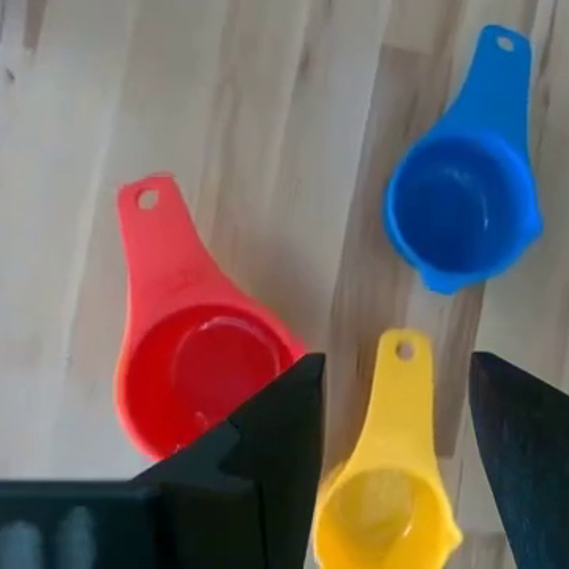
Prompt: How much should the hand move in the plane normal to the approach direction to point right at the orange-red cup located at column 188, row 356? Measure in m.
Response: left by 0.099 metres, then down by 0.069 metres

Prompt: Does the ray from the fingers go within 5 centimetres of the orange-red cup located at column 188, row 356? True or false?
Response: false

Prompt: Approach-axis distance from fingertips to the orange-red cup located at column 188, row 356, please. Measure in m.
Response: 0.142 metres

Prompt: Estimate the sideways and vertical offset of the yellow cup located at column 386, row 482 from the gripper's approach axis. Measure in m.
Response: right by 0.006 metres, then down by 0.149 metres

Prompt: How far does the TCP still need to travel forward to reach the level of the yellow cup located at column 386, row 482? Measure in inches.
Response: 5.5 inches

